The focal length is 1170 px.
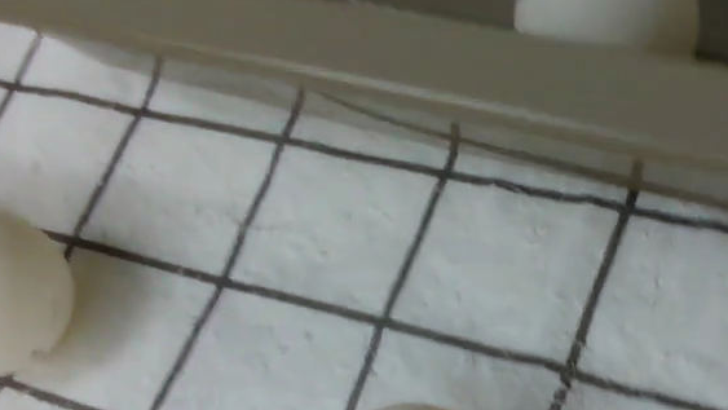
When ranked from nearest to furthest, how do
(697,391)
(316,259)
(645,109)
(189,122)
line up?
(645,109) → (697,391) → (316,259) → (189,122)

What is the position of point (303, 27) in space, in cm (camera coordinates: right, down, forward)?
(-1.0, -2.9, 19.9)

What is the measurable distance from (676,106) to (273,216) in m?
0.160

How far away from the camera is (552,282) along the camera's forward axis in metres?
0.262

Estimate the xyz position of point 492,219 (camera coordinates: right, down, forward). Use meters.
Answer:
(0.030, 0.003, 0.277)

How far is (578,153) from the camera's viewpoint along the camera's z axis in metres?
0.262

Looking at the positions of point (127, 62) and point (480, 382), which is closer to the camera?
point (480, 382)

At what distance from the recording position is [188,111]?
33.5 cm

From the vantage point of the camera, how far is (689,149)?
0.520 feet

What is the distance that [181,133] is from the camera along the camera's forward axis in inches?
13.08

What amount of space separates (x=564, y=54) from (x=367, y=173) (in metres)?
0.129

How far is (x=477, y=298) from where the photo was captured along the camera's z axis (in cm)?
26.9

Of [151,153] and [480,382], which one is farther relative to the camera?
[151,153]

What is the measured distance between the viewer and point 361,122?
30.2 centimetres

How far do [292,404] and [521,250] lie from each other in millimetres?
65

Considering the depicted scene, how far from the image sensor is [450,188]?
28.6 centimetres

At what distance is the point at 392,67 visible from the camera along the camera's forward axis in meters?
0.187

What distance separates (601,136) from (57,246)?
203mm

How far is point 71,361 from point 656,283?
0.500 feet

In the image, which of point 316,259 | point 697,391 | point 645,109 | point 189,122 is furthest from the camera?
point 189,122

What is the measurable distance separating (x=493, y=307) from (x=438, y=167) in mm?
42

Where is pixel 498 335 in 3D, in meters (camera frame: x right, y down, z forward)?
(0.030, 0.029, 0.262)

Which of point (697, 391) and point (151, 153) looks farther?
point (151, 153)
